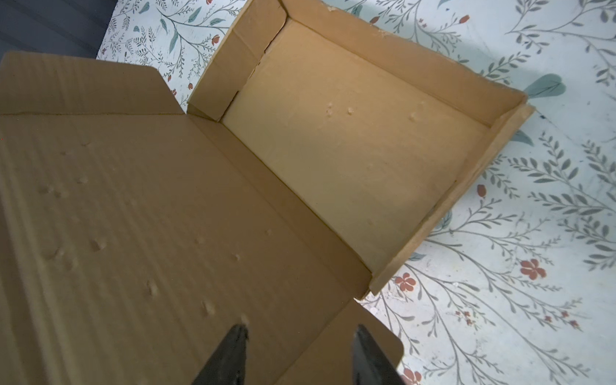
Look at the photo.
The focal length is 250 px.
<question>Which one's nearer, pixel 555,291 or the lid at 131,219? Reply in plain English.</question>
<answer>The lid at 131,219 sits closer.</answer>
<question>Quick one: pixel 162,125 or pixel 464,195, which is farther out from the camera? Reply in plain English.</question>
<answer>Pixel 162,125 is further.</answer>
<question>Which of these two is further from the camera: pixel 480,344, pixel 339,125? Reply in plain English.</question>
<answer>Pixel 339,125.</answer>
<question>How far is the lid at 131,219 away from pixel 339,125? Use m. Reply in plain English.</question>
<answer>Straight line: 0.20 metres.</answer>
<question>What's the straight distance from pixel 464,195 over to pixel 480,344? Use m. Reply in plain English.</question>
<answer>Close to 0.11 metres.</answer>
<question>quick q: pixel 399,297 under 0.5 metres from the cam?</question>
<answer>Yes</answer>
